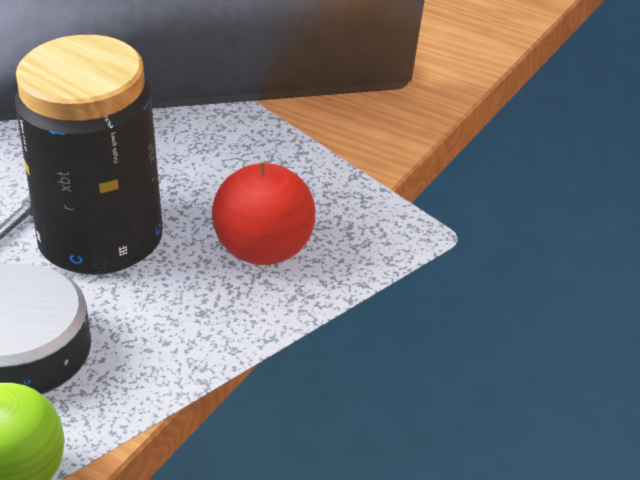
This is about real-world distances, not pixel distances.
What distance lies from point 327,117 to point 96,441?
0.333 m

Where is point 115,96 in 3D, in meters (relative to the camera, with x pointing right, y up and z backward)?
(-0.114, 0.080, -0.841)

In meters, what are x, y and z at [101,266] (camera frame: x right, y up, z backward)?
(-0.131, -0.016, -0.905)

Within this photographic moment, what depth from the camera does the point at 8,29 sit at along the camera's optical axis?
37.94 inches

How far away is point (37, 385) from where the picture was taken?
82.4cm

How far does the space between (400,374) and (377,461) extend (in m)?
0.144

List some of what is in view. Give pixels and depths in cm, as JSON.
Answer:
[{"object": "laptop", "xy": [229, 45], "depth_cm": 100.8}]

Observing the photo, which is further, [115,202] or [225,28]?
[225,28]

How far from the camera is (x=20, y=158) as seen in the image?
3.315 feet

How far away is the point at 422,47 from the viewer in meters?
1.120

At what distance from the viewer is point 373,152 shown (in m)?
1.015

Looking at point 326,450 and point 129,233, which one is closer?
point 129,233

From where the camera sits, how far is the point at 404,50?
1038 mm

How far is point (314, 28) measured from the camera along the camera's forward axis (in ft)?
3.293

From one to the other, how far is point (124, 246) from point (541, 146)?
1352 mm

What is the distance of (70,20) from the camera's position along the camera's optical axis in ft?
3.163

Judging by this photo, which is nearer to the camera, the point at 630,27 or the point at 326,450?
the point at 326,450

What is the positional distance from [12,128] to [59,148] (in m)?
0.199
